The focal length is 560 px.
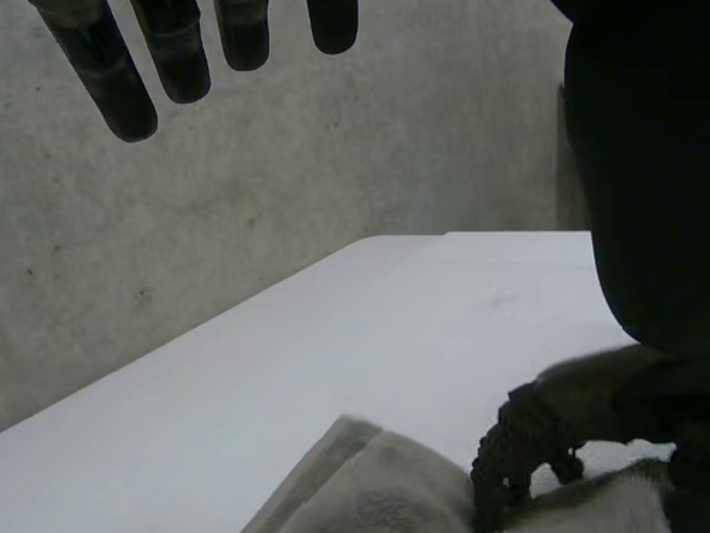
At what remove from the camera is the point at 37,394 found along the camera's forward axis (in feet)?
2.069

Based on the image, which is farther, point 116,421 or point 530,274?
point 530,274

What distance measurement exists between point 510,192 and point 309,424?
114.3 cm

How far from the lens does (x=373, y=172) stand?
41.44 inches

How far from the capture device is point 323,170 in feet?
3.138

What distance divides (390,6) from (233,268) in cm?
61.2

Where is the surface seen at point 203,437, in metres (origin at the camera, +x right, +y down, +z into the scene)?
(-0.134, 0.151, 0.490)

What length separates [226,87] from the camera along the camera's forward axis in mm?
802

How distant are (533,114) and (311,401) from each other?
4.256 feet

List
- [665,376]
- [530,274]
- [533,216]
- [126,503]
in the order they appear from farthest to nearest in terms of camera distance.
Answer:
[533,216]
[530,274]
[126,503]
[665,376]

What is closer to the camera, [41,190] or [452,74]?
[41,190]

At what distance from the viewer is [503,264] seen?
72.0cm

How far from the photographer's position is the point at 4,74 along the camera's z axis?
0.593m

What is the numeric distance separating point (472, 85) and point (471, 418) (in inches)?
41.31

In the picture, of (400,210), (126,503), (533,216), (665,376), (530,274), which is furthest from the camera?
(533,216)

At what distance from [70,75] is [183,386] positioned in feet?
1.261

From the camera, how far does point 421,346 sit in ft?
1.818

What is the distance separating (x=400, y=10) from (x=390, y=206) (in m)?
0.386

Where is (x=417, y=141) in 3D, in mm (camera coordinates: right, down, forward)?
(129, -260, 1152)

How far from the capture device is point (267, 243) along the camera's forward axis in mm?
870

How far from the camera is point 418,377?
19.63 inches

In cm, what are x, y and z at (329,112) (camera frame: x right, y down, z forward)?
(-4.4, -26.6, 96.0)

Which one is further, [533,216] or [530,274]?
[533,216]
